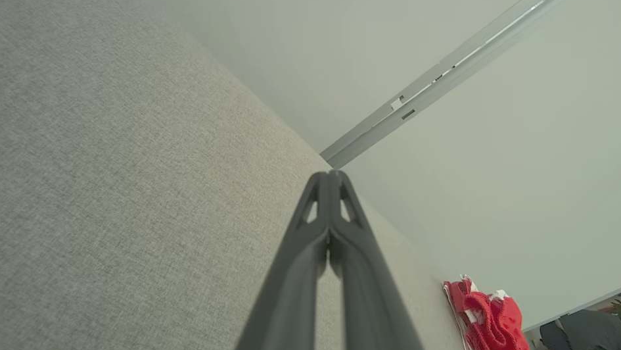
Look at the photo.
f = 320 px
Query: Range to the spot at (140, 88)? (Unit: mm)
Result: 273 mm.
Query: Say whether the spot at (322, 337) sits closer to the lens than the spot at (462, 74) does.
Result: Yep.
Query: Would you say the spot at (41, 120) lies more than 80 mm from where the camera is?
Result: Yep.
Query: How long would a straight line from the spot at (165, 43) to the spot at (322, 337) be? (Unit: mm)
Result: 336 mm.
